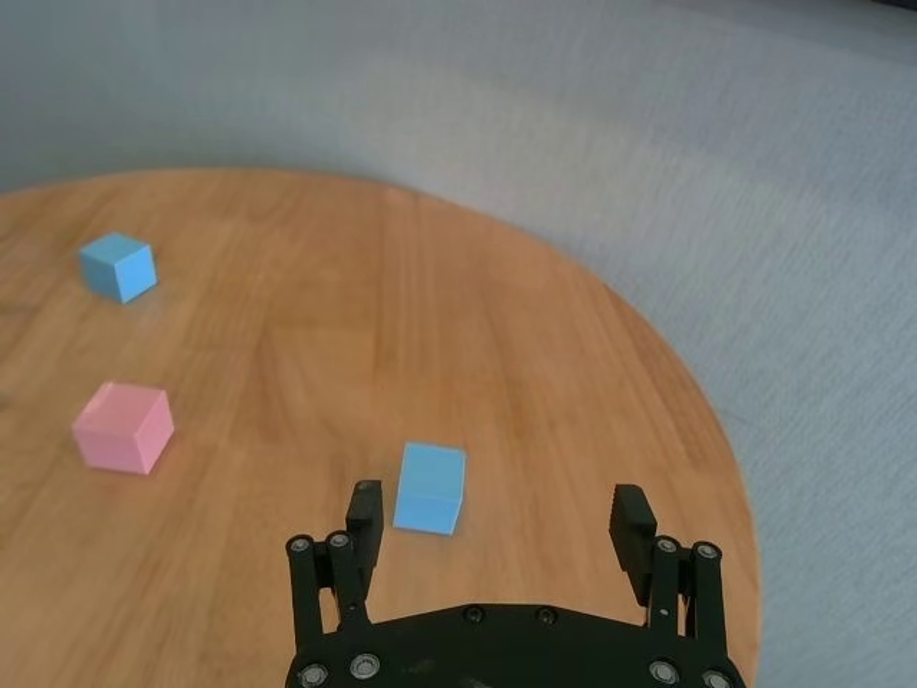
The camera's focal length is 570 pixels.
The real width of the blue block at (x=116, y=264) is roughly four centimetres.
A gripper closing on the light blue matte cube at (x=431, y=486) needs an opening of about three centimetres.
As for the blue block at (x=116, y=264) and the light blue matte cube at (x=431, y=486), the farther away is the blue block.
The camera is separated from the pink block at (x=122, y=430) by twenty-six centimetres.
